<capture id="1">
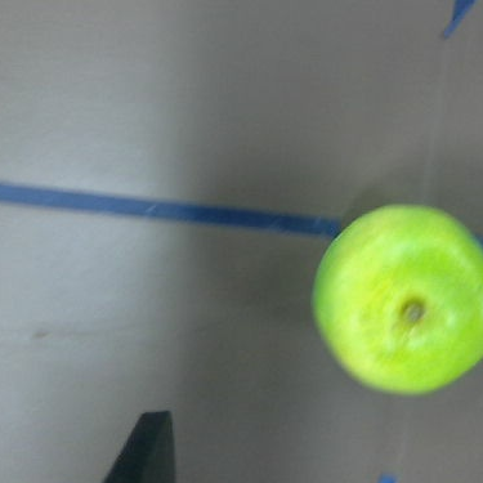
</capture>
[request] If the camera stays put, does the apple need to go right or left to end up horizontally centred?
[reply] left
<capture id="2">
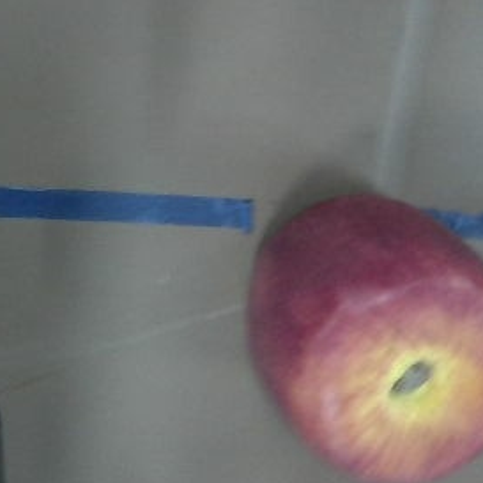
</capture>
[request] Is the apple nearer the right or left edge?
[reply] right
